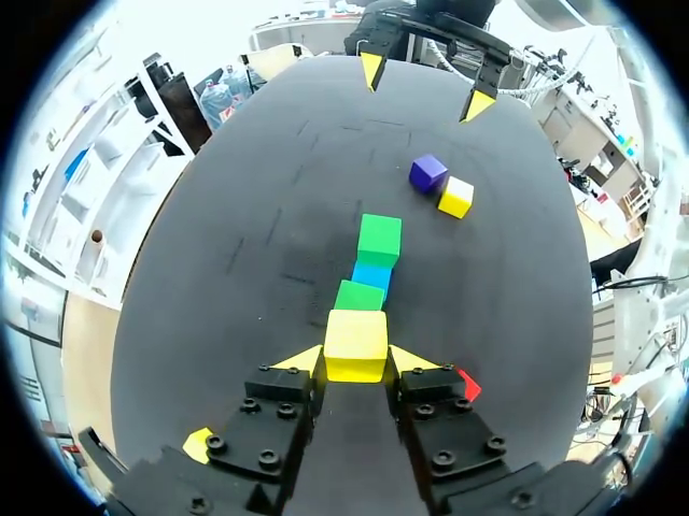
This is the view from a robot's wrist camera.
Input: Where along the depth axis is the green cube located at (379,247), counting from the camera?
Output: roughly 15.9 centimetres
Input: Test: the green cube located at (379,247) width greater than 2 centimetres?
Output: yes
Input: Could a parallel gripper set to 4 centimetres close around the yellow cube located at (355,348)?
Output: yes
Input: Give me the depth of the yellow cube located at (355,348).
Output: roughly 10.2 centimetres
